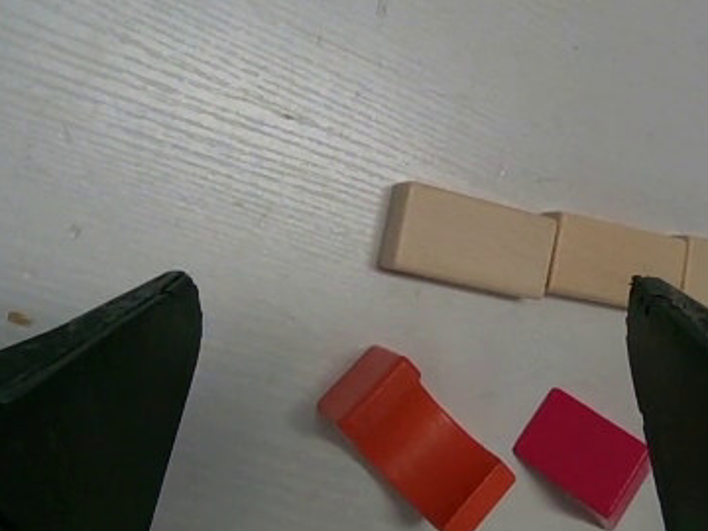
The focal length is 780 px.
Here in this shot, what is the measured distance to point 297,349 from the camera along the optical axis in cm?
26.4

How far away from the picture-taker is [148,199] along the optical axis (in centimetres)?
24.8

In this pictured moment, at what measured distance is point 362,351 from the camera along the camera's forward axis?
0.270 metres

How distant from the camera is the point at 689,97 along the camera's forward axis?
30.5 cm

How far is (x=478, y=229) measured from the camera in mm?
265

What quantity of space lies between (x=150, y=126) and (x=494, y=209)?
0.117 m

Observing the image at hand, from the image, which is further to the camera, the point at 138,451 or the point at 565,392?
the point at 565,392

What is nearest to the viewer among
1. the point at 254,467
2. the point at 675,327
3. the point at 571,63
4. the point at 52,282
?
the point at 675,327

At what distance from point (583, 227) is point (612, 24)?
8.6 cm

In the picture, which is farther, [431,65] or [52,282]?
[431,65]

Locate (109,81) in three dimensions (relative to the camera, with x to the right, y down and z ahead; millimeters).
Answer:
(-75, -57, 243)

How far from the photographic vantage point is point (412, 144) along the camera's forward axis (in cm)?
27.2

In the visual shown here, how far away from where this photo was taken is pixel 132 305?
0.416ft

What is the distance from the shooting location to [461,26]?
0.275 m

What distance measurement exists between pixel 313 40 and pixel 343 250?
72 millimetres

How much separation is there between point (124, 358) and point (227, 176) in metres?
0.140

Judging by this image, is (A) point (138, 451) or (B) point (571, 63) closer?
(A) point (138, 451)

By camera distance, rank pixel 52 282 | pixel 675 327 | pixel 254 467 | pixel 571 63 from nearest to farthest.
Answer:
pixel 675 327
pixel 52 282
pixel 254 467
pixel 571 63

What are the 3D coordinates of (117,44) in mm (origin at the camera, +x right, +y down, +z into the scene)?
(-73, -69, 242)

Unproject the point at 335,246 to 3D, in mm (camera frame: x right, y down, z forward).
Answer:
(-6, -7, 265)

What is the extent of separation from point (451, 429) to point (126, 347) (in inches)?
6.49

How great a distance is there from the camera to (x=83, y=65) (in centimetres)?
24.0

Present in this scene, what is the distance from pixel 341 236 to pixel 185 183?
0.054 metres
